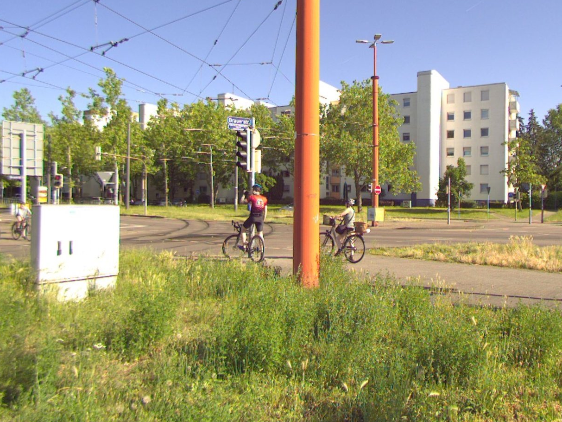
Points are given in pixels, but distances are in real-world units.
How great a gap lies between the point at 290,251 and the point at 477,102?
69.3 m

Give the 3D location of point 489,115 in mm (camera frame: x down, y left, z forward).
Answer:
(-14058, -32065, 66652)

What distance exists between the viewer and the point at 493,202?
61.8m

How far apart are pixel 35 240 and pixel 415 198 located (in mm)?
67309

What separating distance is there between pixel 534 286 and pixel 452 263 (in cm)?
294

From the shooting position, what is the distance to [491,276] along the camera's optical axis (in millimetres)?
8849

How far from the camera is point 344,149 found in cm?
5399

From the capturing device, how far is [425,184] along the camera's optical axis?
225ft

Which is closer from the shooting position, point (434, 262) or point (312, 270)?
point (312, 270)

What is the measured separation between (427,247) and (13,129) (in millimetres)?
28599

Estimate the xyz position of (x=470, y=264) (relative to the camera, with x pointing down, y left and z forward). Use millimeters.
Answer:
(1209, -4469, 10343)

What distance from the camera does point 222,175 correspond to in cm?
7618

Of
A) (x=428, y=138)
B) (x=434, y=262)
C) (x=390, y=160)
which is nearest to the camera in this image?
(x=434, y=262)

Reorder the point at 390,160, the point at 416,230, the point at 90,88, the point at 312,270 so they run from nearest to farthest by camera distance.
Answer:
1. the point at 312,270
2. the point at 416,230
3. the point at 90,88
4. the point at 390,160

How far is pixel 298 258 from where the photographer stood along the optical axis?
760cm

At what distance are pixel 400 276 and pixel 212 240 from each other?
1059 cm

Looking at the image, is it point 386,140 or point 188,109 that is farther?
point 188,109

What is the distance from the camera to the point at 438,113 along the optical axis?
7102 centimetres

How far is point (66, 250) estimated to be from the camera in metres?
7.19

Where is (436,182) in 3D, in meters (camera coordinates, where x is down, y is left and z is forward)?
(-3.61, -20.91, 59.16)

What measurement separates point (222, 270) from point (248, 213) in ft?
13.4

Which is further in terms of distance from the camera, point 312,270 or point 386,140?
point 386,140

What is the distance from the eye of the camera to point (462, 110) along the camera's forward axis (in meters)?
72.5
